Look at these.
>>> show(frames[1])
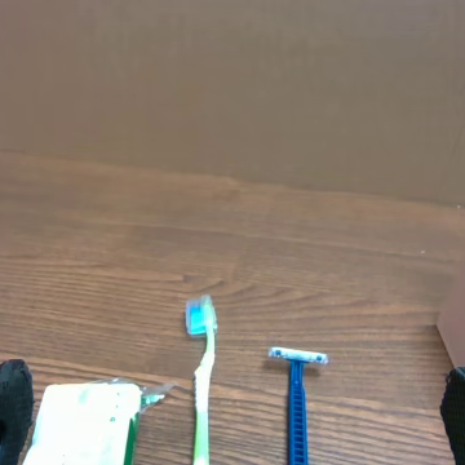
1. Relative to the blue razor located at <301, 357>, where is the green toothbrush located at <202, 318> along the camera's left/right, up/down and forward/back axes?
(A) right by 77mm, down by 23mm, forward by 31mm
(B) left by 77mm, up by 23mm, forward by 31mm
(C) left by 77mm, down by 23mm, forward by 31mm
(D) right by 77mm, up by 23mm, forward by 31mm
B
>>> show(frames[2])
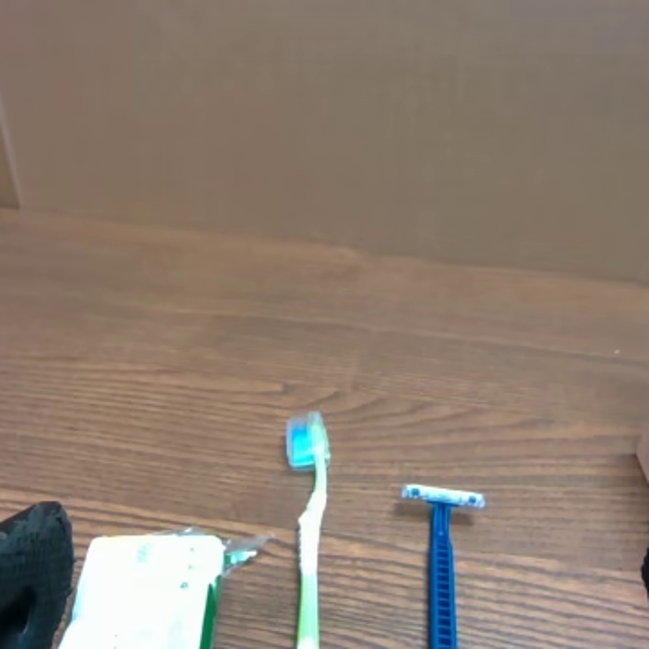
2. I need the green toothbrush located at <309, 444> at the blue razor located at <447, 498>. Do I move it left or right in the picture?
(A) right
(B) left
A
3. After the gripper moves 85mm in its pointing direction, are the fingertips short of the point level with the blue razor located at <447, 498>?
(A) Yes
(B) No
A
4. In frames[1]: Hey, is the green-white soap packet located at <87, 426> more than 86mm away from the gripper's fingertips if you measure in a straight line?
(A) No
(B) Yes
B
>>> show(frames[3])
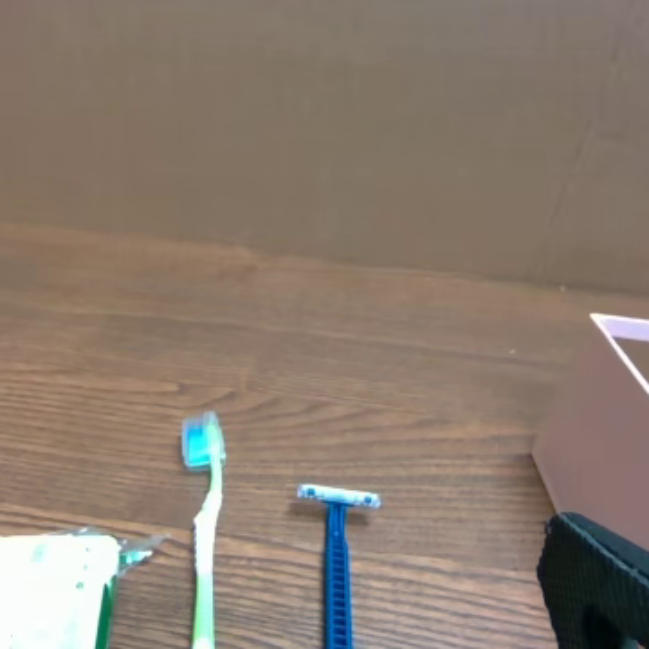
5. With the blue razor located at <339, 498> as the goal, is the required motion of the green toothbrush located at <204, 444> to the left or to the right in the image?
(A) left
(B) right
B
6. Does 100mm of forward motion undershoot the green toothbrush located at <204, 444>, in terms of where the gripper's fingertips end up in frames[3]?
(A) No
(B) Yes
B
